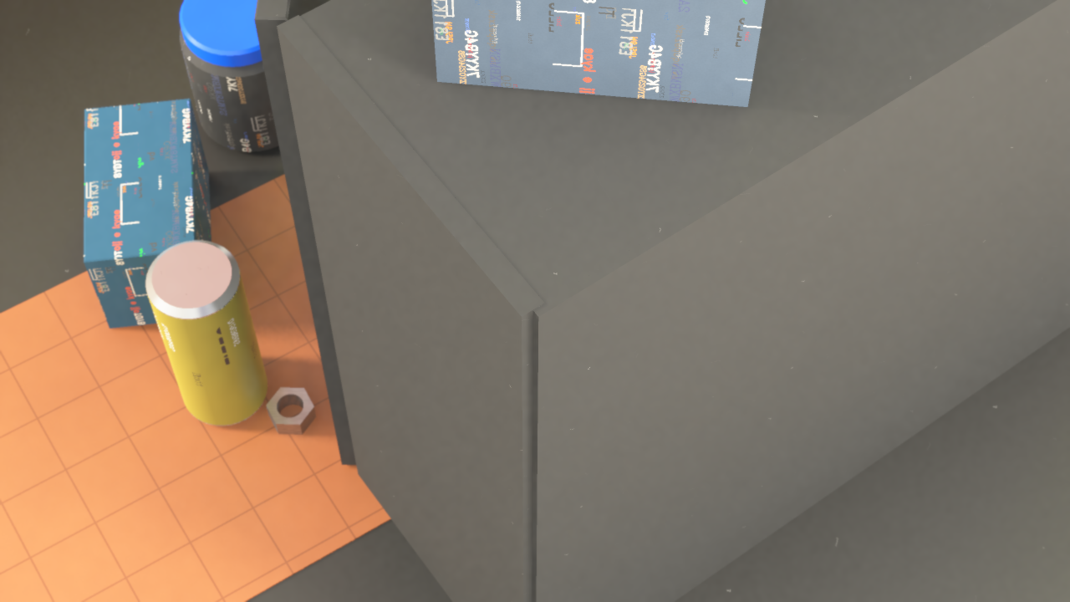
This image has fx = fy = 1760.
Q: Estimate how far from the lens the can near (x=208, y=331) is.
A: 100.0cm
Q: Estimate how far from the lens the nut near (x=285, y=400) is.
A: 109.8cm
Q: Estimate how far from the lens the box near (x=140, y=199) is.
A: 109.2cm
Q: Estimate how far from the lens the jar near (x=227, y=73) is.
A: 113.7cm
